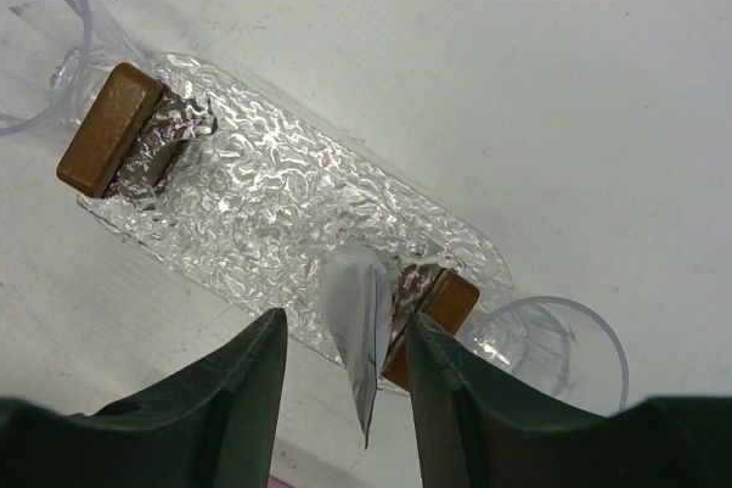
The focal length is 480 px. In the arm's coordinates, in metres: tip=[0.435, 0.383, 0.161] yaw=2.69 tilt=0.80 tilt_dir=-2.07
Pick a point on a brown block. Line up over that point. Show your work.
Brown block: at (128, 99)
Going straight down, the gripper lands at: (335, 276)
Gap right in the picture ≈ -0.091 m
Gap up in the picture ≈ 0.084 m
Picture right, in the arm's axes = (cos(yaw), sin(yaw)) = (cos(2.69), sin(2.69)) = (-0.900, 0.436)
Picture up, in the arm's axes = (-sin(yaw), cos(yaw)) = (-0.436, -0.900)
Move = gap right × picture right + gap up × picture up = -0.091 × (-0.900, 0.436) + 0.084 × (-0.436, -0.900) = (0.045, -0.115) m
New position = tip + move = (0.435, 0.383) + (0.045, -0.115) = (0.480, 0.268) m
Distance to move = √(0.045² + (-0.115)²) = 0.123 m
Lined up before moving (within 0.02 m)? 0.123 ≥ 0.02, so no
